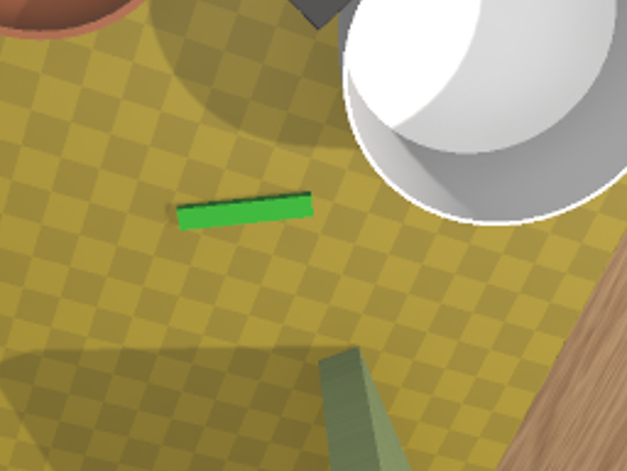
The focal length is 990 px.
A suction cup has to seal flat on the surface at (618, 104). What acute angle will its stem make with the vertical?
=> About 86°
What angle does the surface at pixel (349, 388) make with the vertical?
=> About 0°
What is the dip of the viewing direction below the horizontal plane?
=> About 62°
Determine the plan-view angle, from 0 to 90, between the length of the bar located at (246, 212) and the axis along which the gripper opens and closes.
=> About 6°
